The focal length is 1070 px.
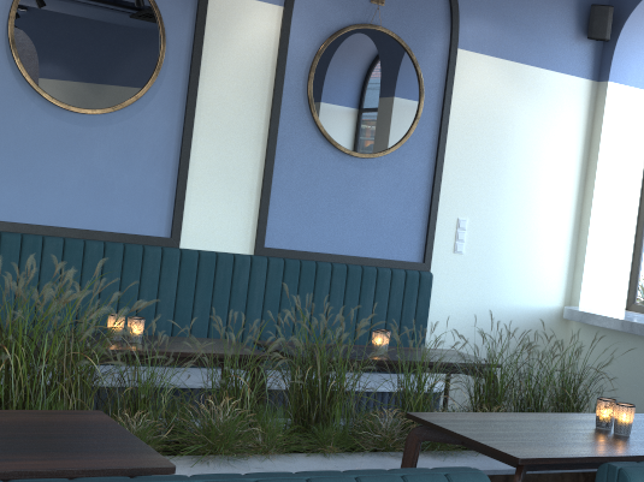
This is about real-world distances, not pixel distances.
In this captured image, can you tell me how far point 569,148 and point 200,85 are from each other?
9.42ft

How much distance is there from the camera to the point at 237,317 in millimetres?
6534

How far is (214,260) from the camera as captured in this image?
644 cm

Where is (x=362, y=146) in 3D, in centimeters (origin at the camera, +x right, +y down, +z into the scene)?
(27, -61, 691)

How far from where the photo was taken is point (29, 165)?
5.99 meters

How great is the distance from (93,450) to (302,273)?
3.81 metres

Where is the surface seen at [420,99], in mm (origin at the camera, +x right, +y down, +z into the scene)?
(656, -943, 7071)

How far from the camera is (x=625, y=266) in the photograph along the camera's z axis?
313 inches

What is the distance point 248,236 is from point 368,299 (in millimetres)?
922

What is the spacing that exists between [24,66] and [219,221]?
4.60 ft

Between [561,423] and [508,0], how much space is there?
4.05 meters

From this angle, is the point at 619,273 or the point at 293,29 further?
the point at 619,273

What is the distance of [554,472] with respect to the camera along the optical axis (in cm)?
467

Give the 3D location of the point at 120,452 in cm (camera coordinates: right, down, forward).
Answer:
(-54, 57, 296)

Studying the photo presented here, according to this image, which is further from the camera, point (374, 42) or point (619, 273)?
point (619, 273)

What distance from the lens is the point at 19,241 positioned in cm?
592

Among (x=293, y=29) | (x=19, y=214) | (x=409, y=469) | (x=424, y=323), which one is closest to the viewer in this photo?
(x=409, y=469)

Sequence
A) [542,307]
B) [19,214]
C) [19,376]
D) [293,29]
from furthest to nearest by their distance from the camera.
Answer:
[542,307] → [293,29] → [19,214] → [19,376]

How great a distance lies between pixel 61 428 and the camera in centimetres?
317

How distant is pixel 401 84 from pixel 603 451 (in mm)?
3814

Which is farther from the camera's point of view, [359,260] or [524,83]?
[524,83]

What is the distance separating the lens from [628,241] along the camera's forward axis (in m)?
7.94

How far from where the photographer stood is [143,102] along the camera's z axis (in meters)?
6.25
